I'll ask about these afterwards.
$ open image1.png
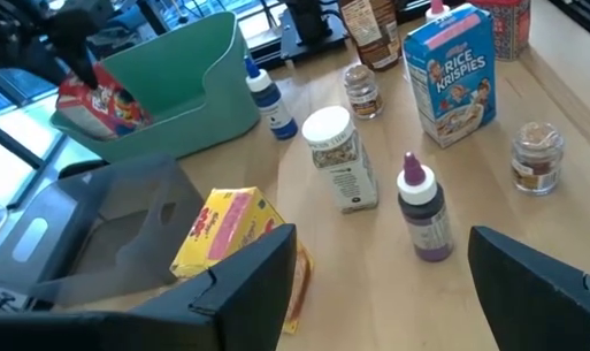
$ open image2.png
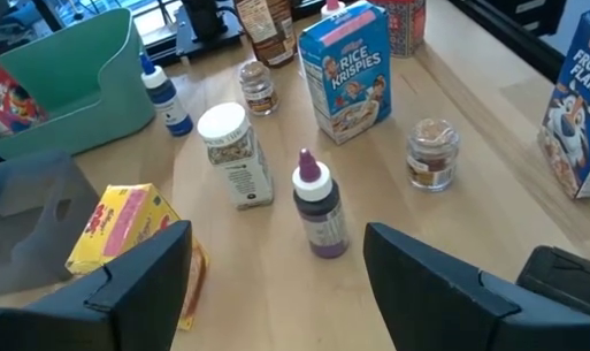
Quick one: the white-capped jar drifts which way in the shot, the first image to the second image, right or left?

Left.

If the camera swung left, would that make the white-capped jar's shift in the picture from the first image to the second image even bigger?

No.

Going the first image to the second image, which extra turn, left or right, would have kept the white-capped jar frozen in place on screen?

Left.

